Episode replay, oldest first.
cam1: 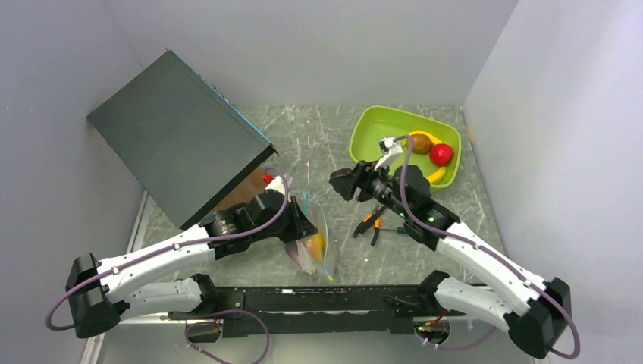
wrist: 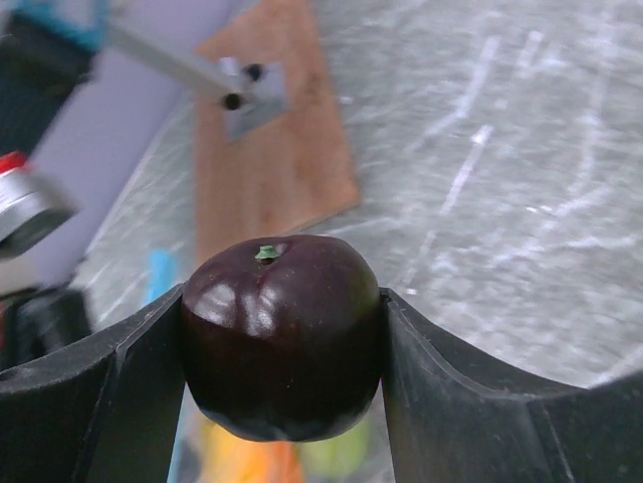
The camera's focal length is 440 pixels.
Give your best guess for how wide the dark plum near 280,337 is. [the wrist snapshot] roughly 2.2 in
